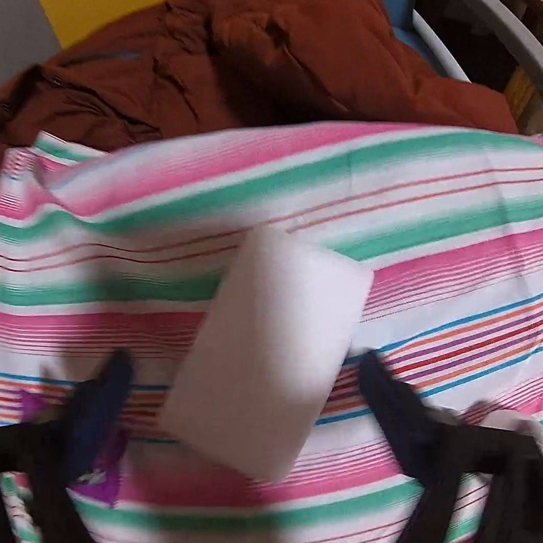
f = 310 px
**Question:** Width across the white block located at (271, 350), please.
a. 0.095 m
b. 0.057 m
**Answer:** b.

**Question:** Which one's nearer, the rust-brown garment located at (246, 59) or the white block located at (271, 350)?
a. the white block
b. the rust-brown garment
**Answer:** a.

